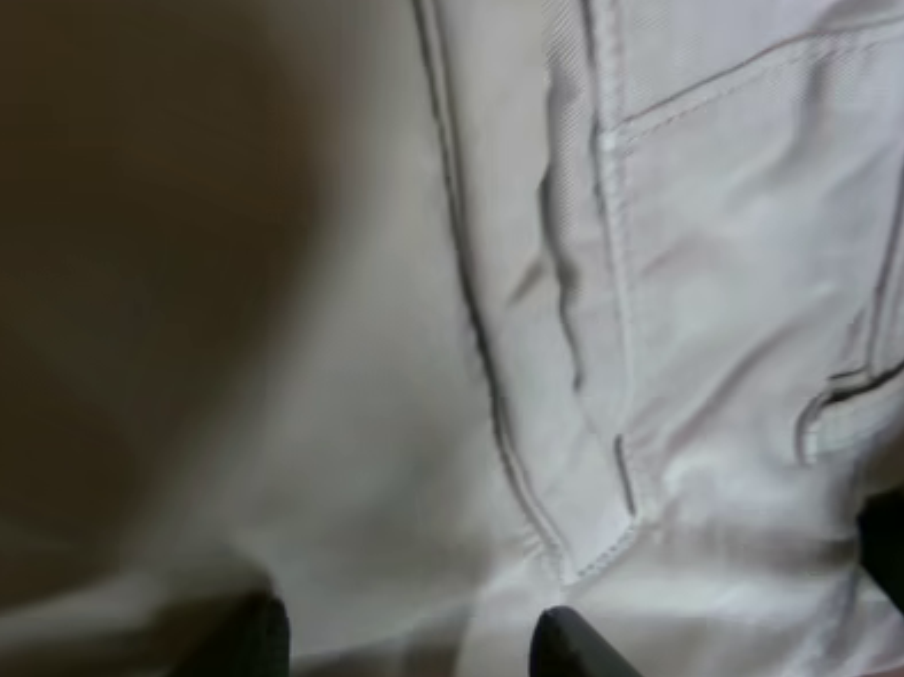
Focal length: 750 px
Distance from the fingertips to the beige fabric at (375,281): 4.5 centimetres.
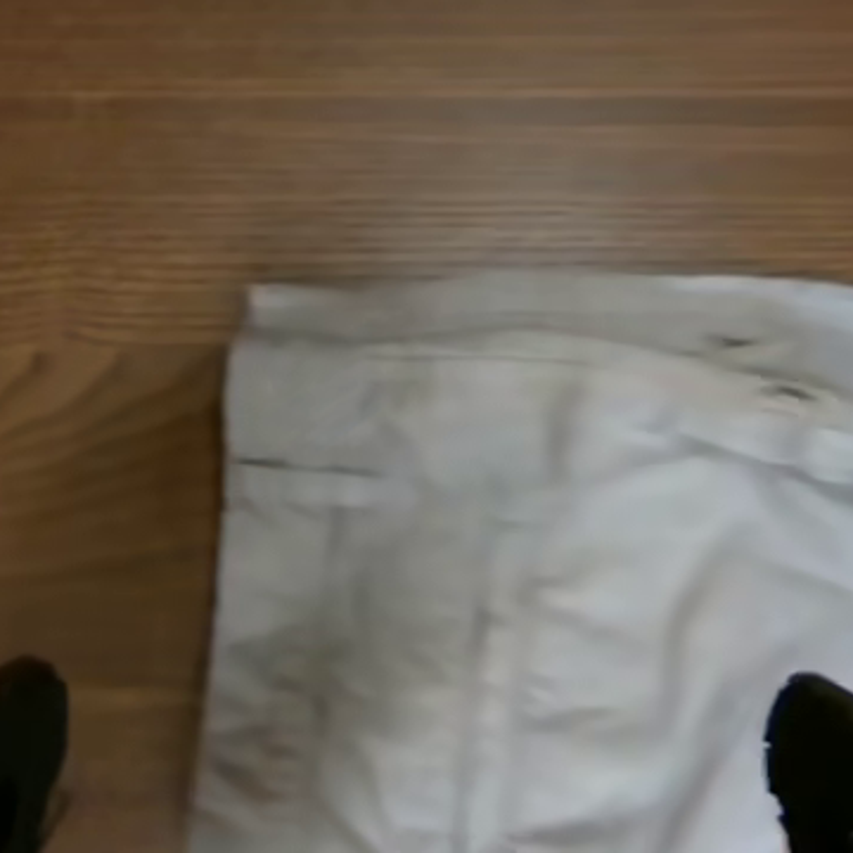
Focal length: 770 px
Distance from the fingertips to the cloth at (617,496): 19.9 centimetres.
